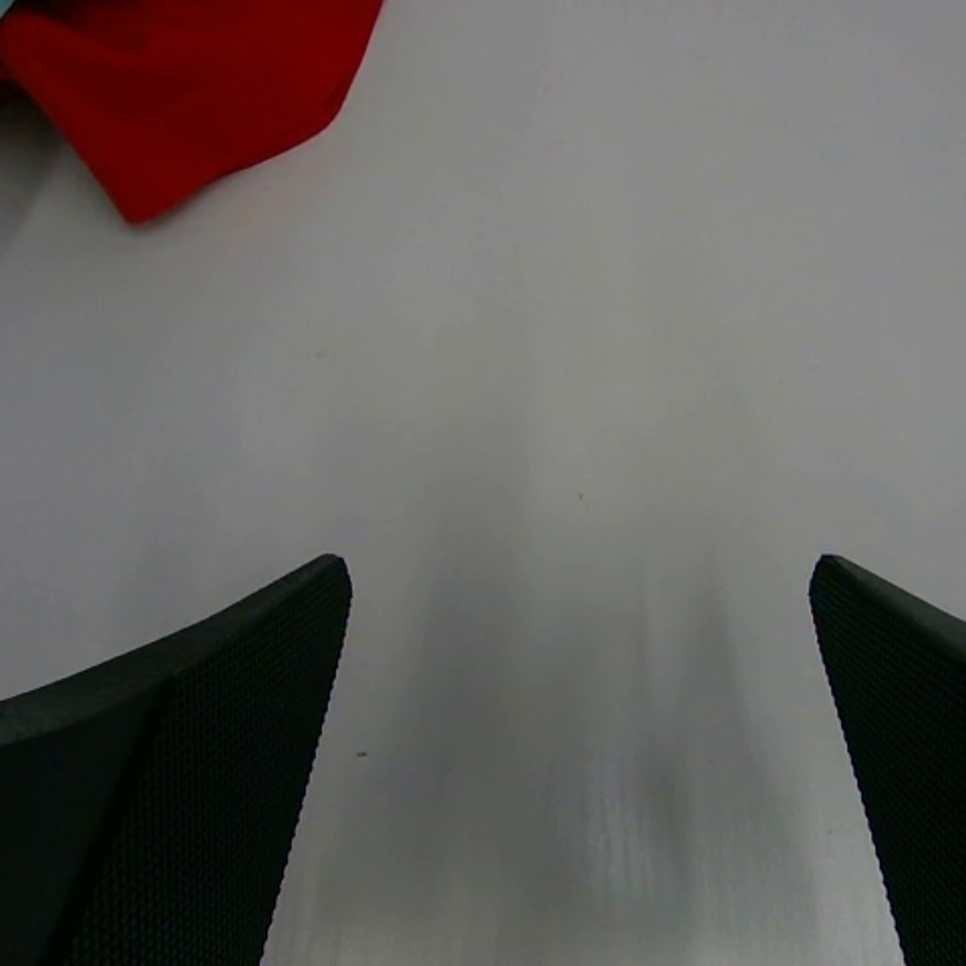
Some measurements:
> hmm, the crimson cloth located at x=174, y=95... left of my hand or right?
left
> The crimson cloth located at x=174, y=95 — how far ahead of the fingertips along the approach axis in cm?
14.3
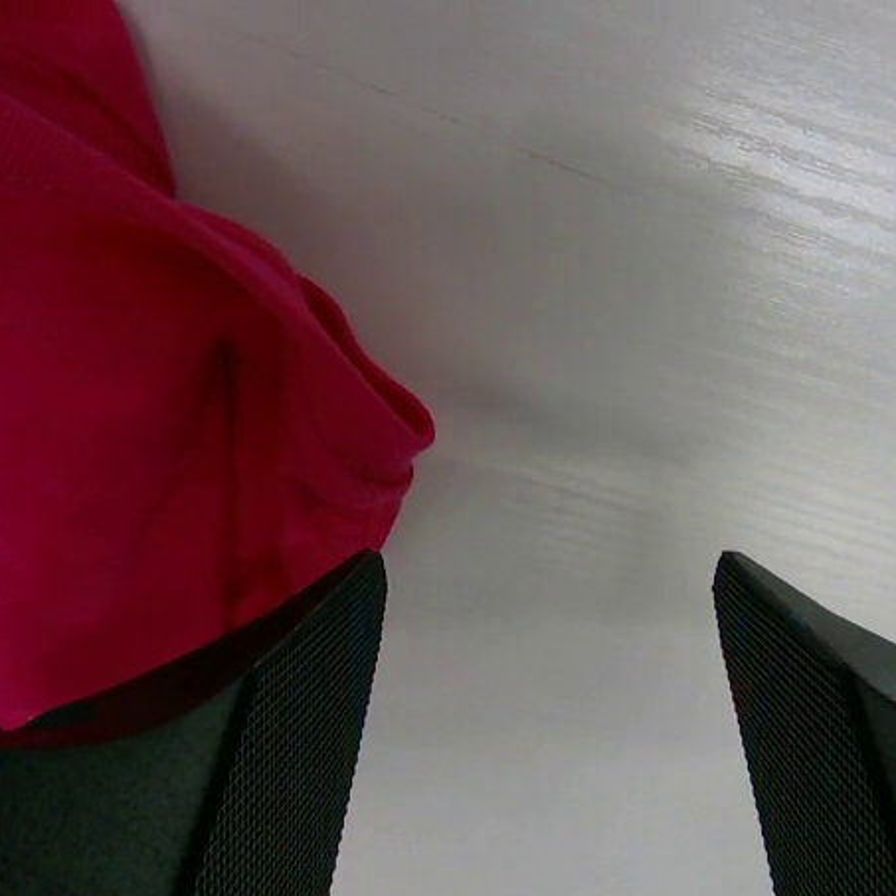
> hmm, the crimson cloth located at x=171, y=436... left of my hand or right?
left
> The crimson cloth located at x=171, y=436 — how far ahead of the fingertips along the approach axis in cm?
1.9
